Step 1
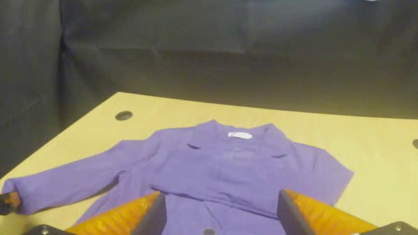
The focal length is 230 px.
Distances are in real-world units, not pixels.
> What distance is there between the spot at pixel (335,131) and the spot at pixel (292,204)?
It comes to 46.1 cm.
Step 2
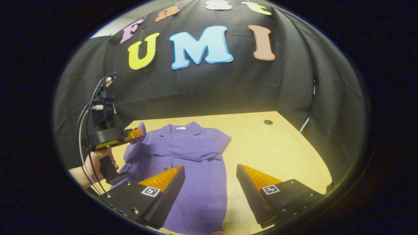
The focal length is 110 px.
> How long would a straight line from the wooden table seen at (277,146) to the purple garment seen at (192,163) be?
Approximately 33.3 cm.
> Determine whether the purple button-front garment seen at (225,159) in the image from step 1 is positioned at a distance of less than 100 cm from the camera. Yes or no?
yes
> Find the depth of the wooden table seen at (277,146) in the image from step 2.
Depth: 34.5 cm.
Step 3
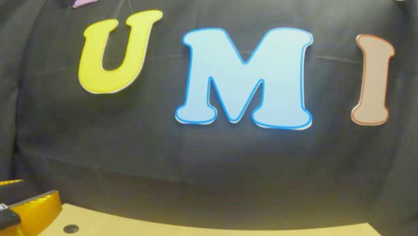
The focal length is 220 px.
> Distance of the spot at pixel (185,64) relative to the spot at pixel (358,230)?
Roughly 78.6 cm in a straight line.
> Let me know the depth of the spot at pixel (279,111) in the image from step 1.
The depth is 62.0 cm.
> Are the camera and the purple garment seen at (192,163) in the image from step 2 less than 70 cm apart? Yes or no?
yes
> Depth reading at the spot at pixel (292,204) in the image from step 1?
The camera is 12.7 cm from the spot at pixel (292,204) in the image from step 1.
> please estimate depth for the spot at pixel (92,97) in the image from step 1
Approximately 92.3 cm.
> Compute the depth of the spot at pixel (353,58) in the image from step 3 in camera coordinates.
The spot at pixel (353,58) in the image from step 3 sits about 49.4 cm away.
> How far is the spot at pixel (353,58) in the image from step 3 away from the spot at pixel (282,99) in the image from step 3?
Just about 26.5 cm.
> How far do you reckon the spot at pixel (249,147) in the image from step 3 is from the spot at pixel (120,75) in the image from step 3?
I'd say 43.5 cm.
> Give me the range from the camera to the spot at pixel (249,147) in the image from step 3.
Around 53.7 cm.
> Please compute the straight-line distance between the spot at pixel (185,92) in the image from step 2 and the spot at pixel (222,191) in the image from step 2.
The distance is about 59.0 cm.
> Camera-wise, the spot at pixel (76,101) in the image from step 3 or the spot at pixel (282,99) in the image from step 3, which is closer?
Should be the spot at pixel (282,99) in the image from step 3.
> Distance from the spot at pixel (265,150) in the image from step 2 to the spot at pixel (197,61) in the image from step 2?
I get 59.1 cm.
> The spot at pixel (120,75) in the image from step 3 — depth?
It's about 59.6 cm away.
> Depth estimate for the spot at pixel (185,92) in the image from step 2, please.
Roughly 60.3 cm.
